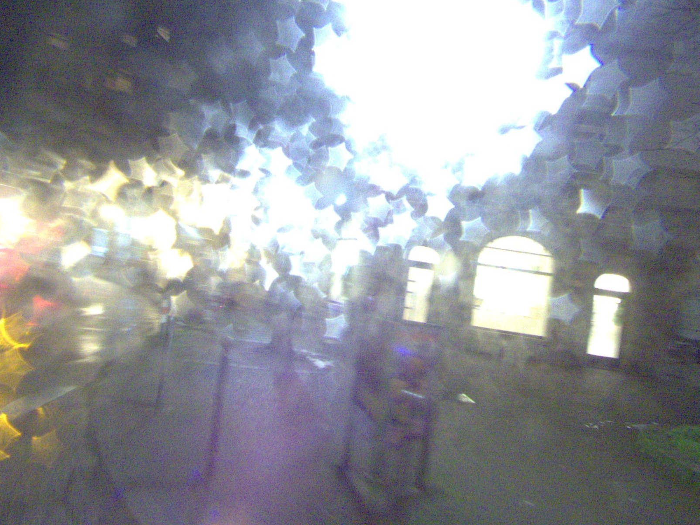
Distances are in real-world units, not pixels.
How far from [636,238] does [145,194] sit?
2809 centimetres

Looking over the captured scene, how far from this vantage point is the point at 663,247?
12.4m

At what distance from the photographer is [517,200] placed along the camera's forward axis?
12.6 metres

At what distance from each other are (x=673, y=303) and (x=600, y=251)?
2333 millimetres

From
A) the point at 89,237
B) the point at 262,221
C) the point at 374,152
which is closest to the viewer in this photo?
the point at 374,152

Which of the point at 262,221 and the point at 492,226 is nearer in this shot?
the point at 492,226

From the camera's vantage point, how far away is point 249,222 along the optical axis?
2205 centimetres

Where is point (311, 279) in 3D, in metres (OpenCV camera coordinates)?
(-1.44, 0.61, 15.95)

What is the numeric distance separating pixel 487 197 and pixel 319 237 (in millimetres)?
6021

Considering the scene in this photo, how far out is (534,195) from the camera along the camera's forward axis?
12.6m

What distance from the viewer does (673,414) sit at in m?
7.85

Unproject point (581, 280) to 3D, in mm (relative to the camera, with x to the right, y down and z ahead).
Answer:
(6609, 492, 12557)

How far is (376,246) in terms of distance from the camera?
12659mm

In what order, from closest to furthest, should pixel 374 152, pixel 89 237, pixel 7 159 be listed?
pixel 374 152
pixel 7 159
pixel 89 237

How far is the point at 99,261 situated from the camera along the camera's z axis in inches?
976

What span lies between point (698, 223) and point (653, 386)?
5111 millimetres

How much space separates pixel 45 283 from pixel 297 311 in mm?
10733

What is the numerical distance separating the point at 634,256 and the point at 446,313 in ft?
18.2

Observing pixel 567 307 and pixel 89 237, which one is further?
pixel 89 237

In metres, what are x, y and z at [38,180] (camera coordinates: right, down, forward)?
(-20.71, -5.28, 28.23)

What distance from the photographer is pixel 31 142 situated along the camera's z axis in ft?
109

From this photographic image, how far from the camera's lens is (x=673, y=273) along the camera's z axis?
485 inches

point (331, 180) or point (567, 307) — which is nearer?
point (567, 307)
